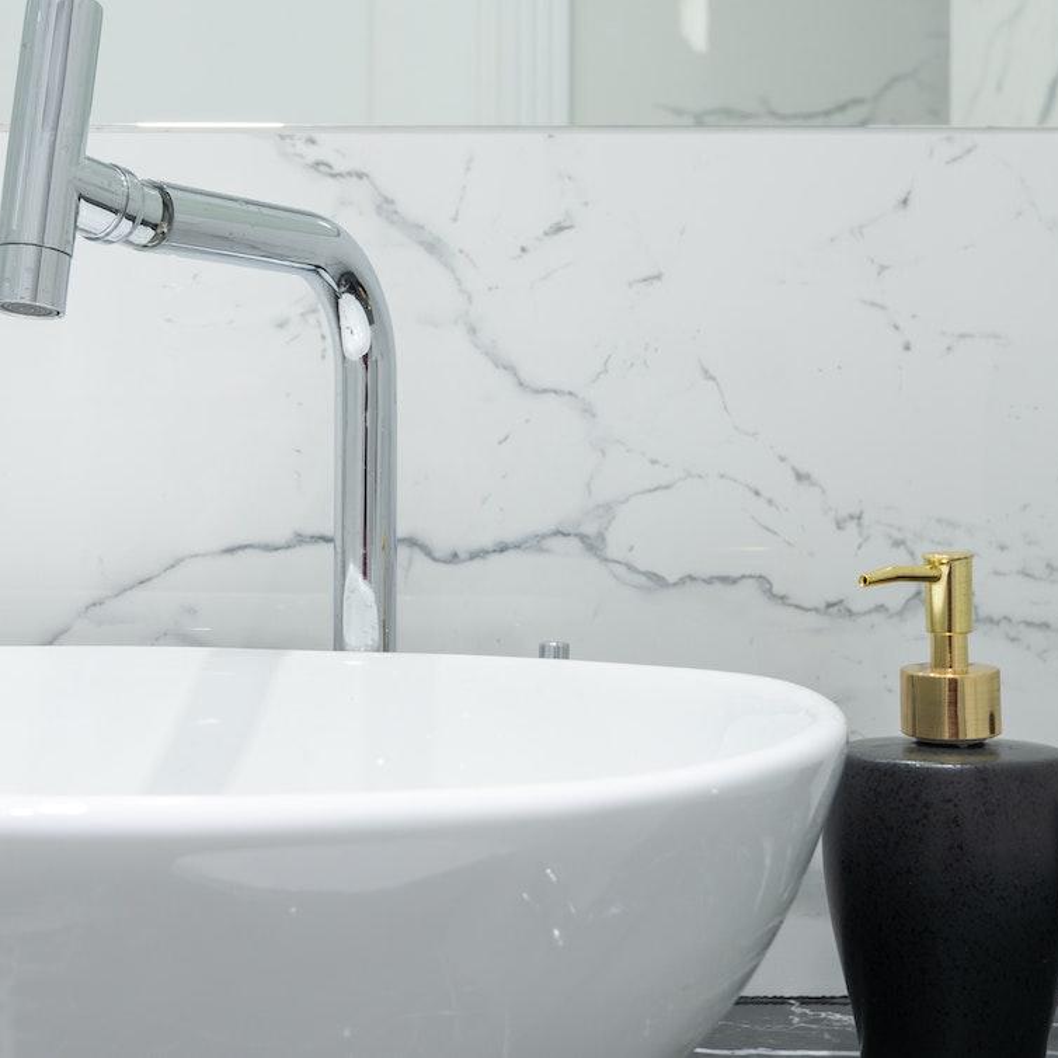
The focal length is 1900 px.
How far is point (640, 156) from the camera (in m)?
0.754
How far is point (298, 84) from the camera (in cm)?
77.0
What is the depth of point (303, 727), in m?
0.667
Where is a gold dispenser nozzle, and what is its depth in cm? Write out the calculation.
Position in the image: (949, 665)
Edge pixels: (932, 552), (959, 742)
Span in the image = sqrt((959 - 932)^2 + (742 - 552)^2) = 192 px
Physical span: about 6.2 cm
Depth = focal length * physical span / span in the image = 1900 * 6.2 / 192 = 61.4 cm
